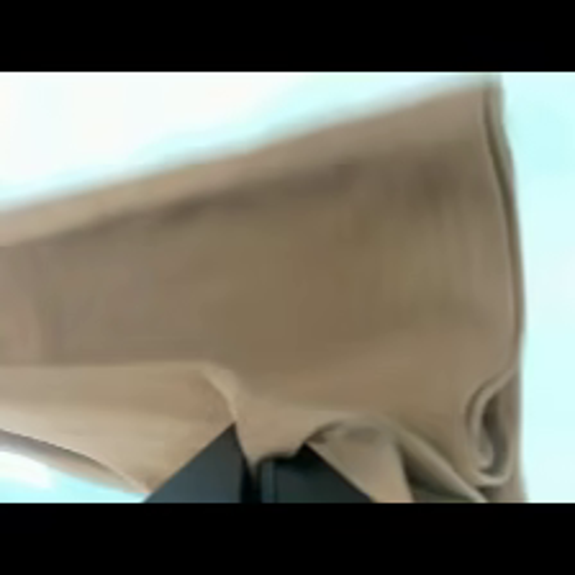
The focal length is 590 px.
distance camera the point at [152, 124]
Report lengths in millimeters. Approximately 279 millimeters.
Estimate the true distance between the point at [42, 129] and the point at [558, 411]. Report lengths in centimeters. It comes to 29.2 centimeters.
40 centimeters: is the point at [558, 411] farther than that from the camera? no
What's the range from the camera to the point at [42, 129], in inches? About 13.1 inches.
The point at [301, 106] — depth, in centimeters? Estimated at 22.1 centimeters.
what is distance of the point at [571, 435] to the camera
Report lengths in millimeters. The camera is 196 millimeters from the point at [571, 435].
